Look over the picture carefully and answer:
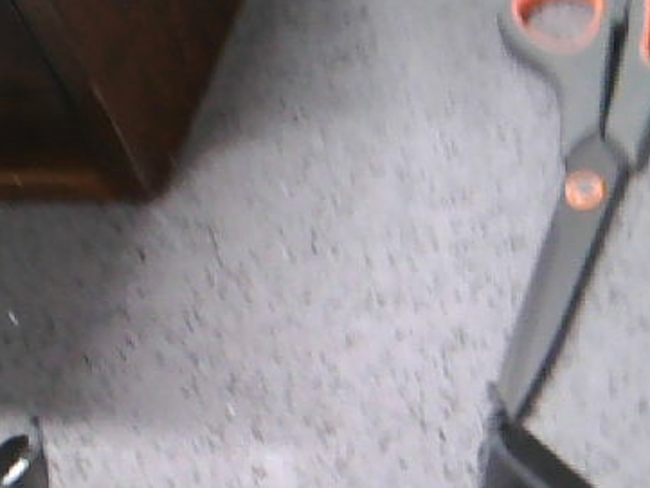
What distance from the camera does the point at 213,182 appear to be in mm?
325

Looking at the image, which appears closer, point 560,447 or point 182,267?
point 560,447

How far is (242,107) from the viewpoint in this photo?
34.8cm

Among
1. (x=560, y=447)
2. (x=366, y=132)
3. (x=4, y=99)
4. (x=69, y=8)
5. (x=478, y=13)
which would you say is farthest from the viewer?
(x=478, y=13)

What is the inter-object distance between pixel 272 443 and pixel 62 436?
6.9 cm

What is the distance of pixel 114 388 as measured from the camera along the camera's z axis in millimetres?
275

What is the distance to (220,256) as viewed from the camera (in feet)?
0.986

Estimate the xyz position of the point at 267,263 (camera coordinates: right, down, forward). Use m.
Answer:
(-0.019, 0.007, 0.294)

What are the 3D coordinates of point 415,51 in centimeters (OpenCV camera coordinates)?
(3.5, -7.5, 34.6)

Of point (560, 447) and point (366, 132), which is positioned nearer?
point (560, 447)

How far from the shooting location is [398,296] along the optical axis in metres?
0.273

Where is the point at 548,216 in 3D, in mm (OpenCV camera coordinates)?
(69, -8, 280)

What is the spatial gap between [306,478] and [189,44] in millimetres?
183

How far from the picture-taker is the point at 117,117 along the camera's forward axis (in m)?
0.295

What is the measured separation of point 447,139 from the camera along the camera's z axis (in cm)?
31.2

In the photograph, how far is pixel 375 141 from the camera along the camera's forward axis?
320mm

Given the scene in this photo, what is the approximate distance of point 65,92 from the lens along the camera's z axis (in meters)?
0.287

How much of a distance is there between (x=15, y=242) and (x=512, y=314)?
0.610 ft

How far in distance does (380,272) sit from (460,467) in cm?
7.0

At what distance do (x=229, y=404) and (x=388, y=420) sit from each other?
0.048 metres

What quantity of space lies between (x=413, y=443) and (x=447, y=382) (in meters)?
0.021

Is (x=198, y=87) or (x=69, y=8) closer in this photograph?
(x=69, y=8)

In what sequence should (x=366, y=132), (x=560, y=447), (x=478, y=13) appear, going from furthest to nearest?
(x=478, y=13) > (x=366, y=132) > (x=560, y=447)
